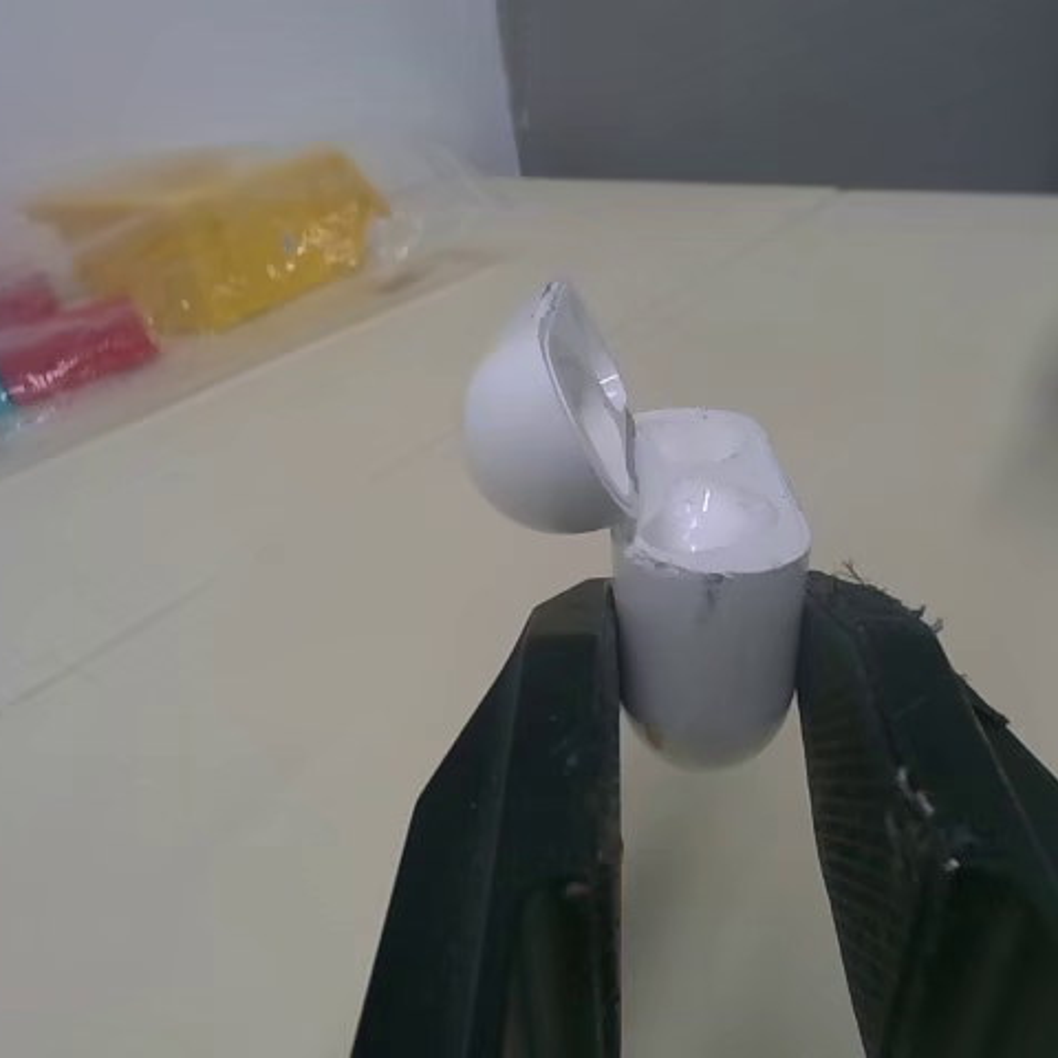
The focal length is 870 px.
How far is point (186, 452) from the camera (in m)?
0.36
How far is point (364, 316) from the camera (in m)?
0.49
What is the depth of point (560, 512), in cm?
8.4
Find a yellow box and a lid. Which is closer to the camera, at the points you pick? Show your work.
Yellow box: pixel (208, 236), depth ~ 45.0 cm
Lid: pixel (552, 428), depth ~ 7.9 cm
Compare the depths: 7.9 < 45.0
Closer to the camera: lid
